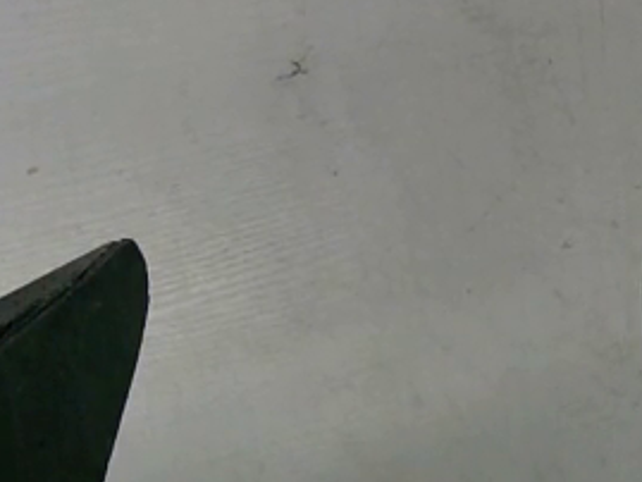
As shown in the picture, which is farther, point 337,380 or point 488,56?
point 488,56

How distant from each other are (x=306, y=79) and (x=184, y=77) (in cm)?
4.8

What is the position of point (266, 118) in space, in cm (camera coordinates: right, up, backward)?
(-2.1, 4.9, -37.5)

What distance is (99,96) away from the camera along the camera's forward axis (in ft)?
1.212

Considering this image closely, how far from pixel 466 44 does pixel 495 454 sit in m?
0.167

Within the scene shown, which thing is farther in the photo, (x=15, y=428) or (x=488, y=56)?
(x=488, y=56)

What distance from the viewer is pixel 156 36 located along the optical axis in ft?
1.230

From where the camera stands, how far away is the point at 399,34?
0.386 metres

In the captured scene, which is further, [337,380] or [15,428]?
[337,380]

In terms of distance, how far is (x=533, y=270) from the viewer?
37.8cm

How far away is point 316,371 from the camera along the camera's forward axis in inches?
14.34

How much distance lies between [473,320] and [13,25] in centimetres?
21.3

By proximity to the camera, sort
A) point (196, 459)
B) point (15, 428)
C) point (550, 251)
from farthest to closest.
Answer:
point (550, 251), point (196, 459), point (15, 428)

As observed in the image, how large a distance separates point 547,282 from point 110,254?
0.267 metres

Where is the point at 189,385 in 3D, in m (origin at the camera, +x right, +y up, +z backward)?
(-0.047, -0.052, -0.359)

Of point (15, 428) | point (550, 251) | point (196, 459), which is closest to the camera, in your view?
point (15, 428)

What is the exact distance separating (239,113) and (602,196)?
0.505 feet

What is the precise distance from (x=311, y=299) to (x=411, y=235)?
4.7cm

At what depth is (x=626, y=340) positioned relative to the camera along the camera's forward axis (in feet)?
1.242

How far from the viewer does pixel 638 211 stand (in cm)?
38.7

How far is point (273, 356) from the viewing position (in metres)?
0.363

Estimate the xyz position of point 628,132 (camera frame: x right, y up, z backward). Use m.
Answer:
(0.133, 0.047, -0.391)

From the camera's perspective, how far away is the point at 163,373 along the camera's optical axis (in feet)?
1.176
